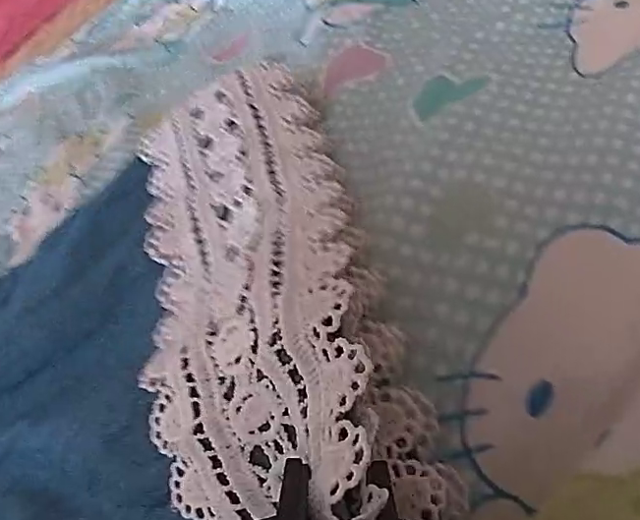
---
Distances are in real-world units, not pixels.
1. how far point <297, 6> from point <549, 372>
25.7 centimetres
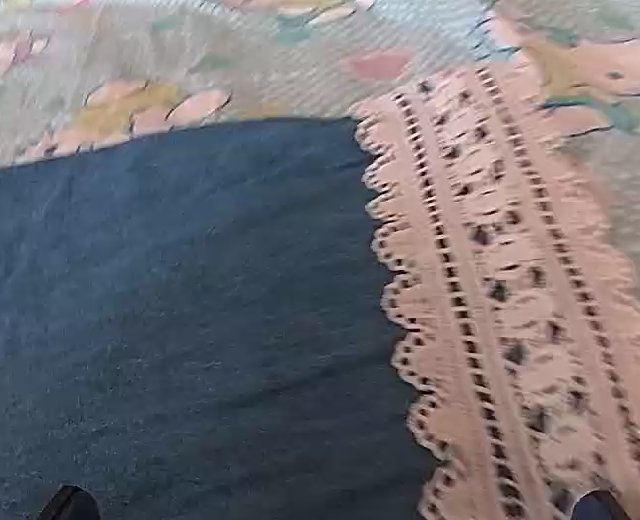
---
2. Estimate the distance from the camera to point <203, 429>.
14.5 centimetres
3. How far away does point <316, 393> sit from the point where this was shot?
14.6 centimetres
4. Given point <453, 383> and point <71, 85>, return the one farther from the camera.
Point <71, 85>
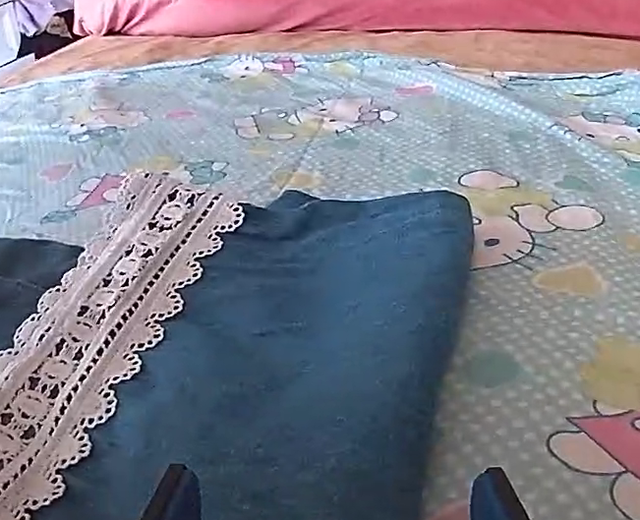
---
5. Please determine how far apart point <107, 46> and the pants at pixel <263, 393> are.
90.9 centimetres
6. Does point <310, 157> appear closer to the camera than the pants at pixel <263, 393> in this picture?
No
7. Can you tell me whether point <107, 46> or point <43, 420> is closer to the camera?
Point <43, 420>
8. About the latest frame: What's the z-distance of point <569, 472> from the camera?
16.4 centimetres
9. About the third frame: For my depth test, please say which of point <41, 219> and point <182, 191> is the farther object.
Point <41, 219>
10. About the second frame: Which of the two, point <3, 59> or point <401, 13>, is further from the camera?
Point <3, 59>
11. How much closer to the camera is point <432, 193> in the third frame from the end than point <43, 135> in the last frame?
37.7 centimetres
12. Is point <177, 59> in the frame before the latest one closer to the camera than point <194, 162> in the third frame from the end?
No
